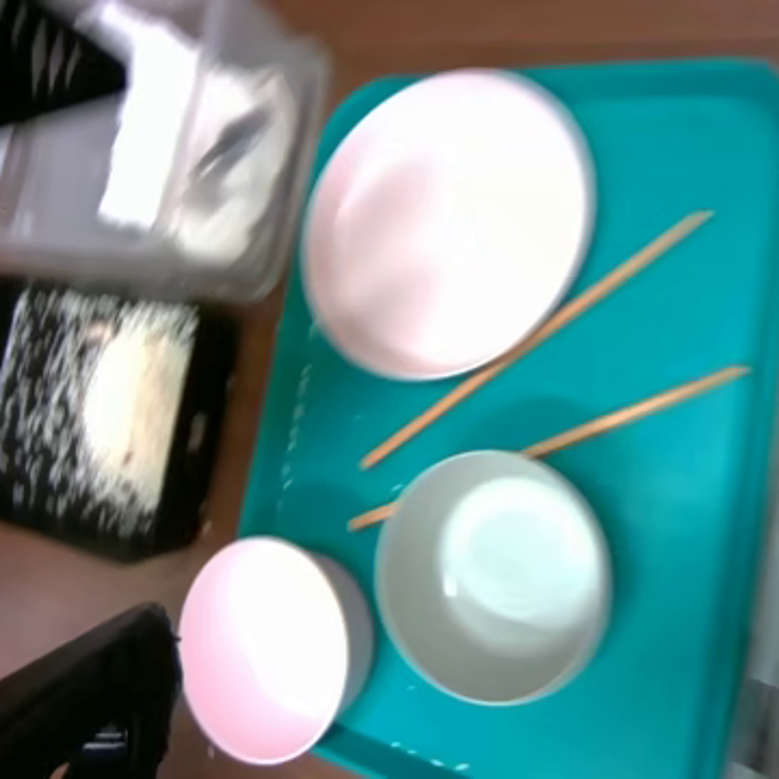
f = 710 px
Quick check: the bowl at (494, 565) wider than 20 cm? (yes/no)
No.

